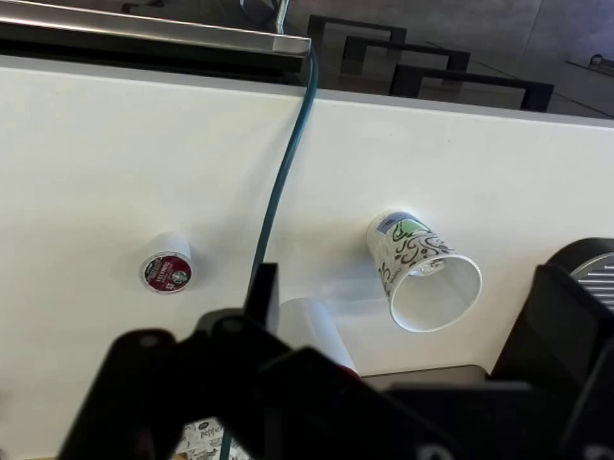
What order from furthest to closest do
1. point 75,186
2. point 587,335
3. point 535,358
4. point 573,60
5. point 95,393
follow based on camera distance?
point 573,60 → point 535,358 → point 75,186 → point 587,335 → point 95,393

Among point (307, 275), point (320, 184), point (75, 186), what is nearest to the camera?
point (75, 186)

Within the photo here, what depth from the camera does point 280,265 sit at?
51.2 cm

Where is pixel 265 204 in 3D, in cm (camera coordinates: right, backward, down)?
(-4.1, -46.6, -2.6)

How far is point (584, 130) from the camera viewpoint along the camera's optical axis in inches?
19.69

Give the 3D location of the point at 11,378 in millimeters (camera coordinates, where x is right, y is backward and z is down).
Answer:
(-319, -513, 161)

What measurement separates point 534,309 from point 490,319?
50.4cm

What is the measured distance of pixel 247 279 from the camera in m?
0.507

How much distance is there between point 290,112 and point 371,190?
12.0 cm

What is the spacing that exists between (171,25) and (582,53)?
1.856 meters

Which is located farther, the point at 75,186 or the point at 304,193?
the point at 304,193

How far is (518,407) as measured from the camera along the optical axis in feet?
0.294

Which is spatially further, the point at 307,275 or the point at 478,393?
the point at 307,275

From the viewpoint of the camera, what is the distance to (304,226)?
0.493 metres

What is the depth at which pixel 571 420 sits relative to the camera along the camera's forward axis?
0.076 m

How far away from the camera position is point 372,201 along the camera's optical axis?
0.494m

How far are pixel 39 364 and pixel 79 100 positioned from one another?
297 mm

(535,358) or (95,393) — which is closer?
(95,393)

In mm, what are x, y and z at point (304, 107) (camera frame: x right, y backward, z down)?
(-2, -420, -110)

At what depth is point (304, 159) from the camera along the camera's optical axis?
0.454m

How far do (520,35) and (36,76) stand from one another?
1.808 m

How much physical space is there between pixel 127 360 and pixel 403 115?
0.400 meters

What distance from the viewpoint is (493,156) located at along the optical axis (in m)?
0.495
